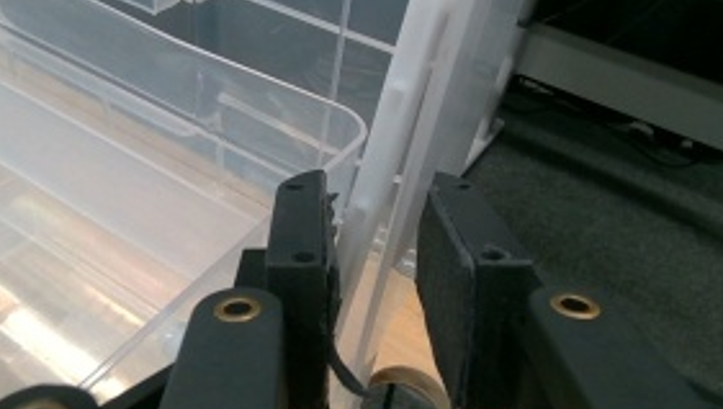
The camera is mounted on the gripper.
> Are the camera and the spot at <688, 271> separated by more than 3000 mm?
Nope
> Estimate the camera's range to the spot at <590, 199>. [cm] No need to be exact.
It's 156 cm away.
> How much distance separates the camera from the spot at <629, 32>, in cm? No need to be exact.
Around 154 cm.
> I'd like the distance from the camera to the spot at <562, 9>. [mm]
It's about 1533 mm away.
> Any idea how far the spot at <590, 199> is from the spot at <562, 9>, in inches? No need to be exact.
Best guess: 21 in.
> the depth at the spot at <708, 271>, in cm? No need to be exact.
About 142 cm from the camera.
